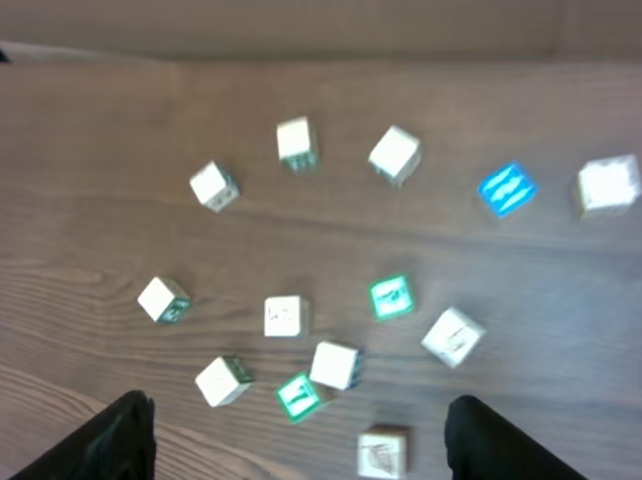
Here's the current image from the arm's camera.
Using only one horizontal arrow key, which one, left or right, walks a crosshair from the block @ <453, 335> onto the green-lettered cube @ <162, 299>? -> left
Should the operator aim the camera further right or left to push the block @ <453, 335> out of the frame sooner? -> left
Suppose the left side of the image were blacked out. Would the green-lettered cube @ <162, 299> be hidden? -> yes
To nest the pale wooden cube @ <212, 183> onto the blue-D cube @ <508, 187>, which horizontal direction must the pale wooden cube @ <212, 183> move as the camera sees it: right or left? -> right
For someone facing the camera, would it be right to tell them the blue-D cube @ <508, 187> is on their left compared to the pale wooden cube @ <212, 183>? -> yes
